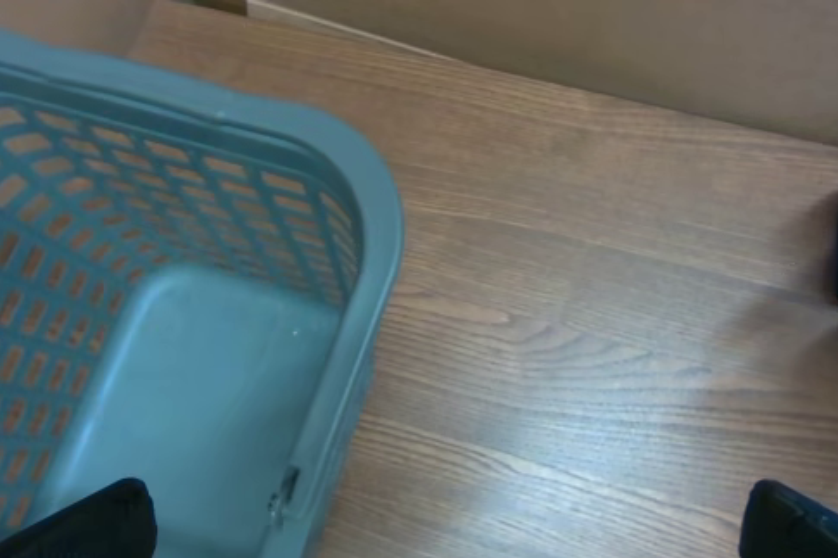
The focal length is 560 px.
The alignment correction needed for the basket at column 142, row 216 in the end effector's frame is 0.223 meters to the left and 0.048 meters down.
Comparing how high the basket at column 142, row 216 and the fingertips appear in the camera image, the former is higher.
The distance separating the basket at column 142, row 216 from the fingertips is 0.408 meters.
